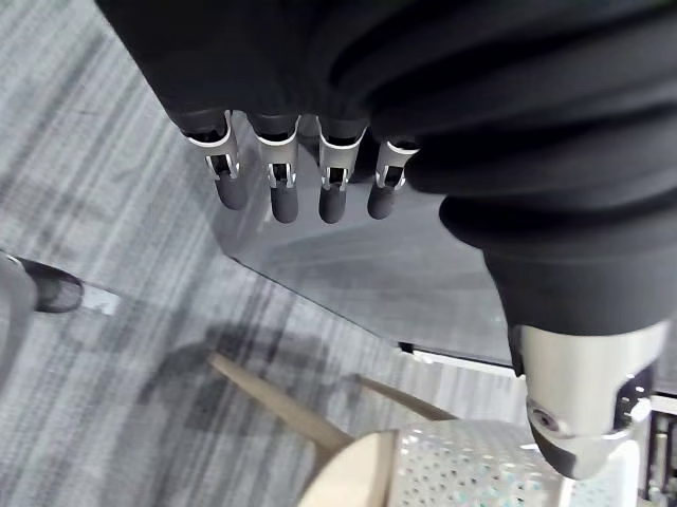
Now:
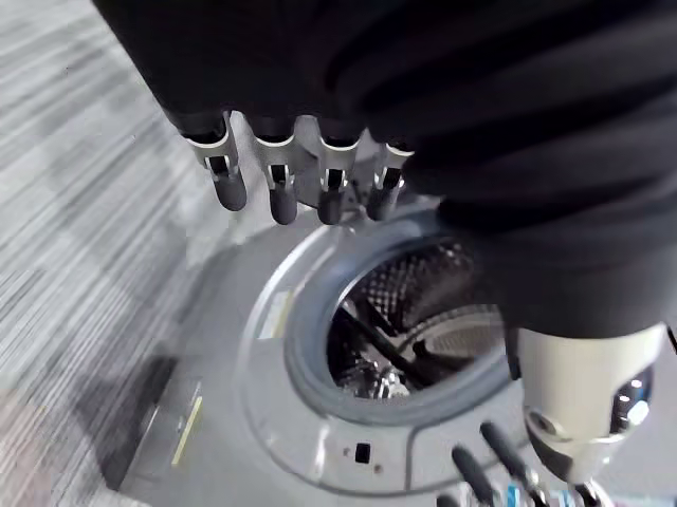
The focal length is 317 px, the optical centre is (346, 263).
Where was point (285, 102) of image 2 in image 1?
on the gripper
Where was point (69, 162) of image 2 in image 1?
out of view
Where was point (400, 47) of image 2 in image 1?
on the gripper
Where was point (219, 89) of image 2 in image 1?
on the gripper
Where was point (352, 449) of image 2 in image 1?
hidden
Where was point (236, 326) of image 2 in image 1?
hidden
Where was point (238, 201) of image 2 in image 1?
on the gripper
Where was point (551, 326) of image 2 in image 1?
on the gripper
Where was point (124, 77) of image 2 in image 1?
out of view
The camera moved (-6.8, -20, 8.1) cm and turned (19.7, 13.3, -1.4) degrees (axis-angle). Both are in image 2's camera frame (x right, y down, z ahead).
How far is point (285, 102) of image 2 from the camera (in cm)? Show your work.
Same point in image 1: it moves with the camera, so can't triangulate
Depth by eye ≈ 7.6 cm
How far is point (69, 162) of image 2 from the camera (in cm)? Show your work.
Same point in image 1: out of view, so can't triangulate
Depth by eye ≈ 50.2 cm
